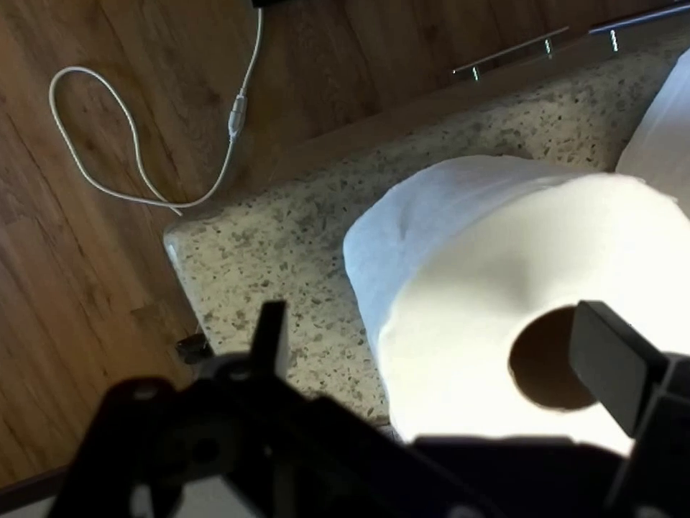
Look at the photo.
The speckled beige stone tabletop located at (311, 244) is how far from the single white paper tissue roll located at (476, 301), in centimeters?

13 cm

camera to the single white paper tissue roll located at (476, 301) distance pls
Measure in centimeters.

18 cm

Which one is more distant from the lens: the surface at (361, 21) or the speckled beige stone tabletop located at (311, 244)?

the surface at (361, 21)

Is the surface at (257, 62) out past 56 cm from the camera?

yes

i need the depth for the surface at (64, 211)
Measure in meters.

1.16 m

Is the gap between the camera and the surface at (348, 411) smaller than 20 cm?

yes

